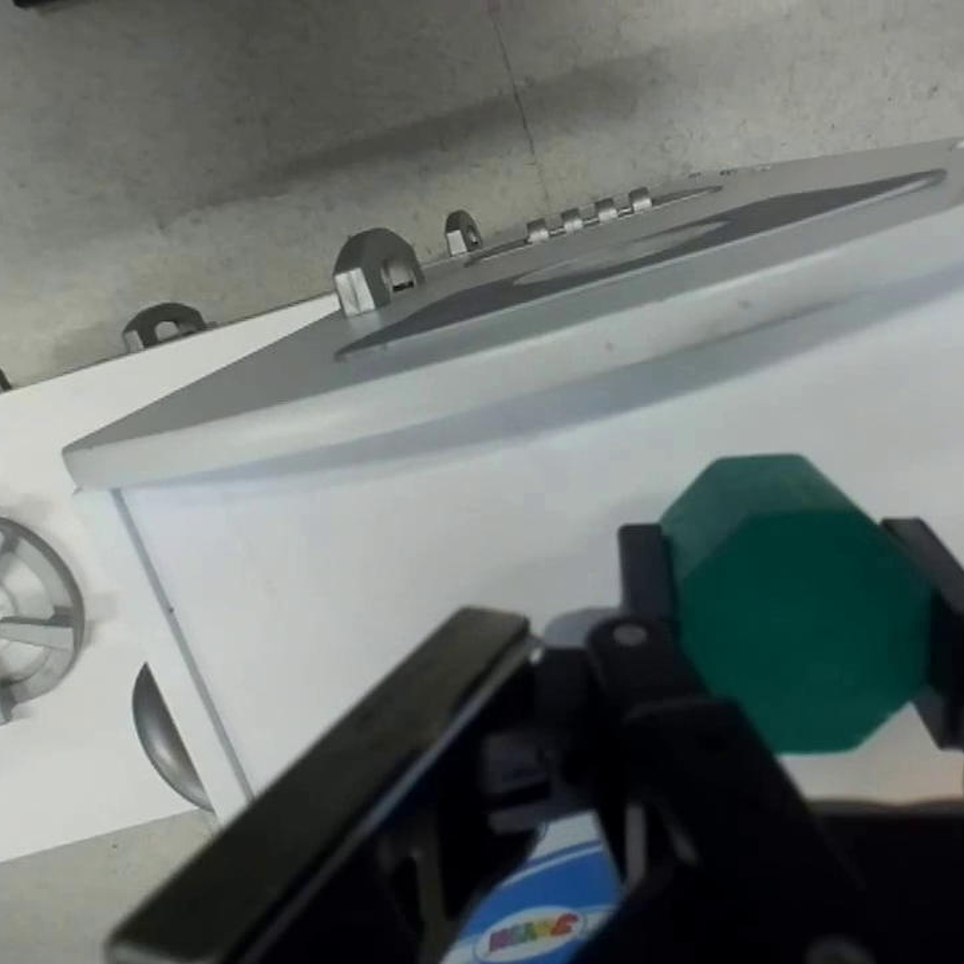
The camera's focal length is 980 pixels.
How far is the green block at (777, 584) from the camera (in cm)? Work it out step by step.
Real size ≈ 4.9 cm
Opposite edges: (684, 491), (902, 709)
Size in the image = sqrt((902 - 684)^2 + (709 - 491)^2) = 308 px
Distance from the camera = focal length * real size / size in the image = 980 * 4.9 / 308 = 15.6 cm
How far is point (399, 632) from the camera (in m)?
0.229
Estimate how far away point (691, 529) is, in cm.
15.6
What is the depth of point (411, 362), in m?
0.182
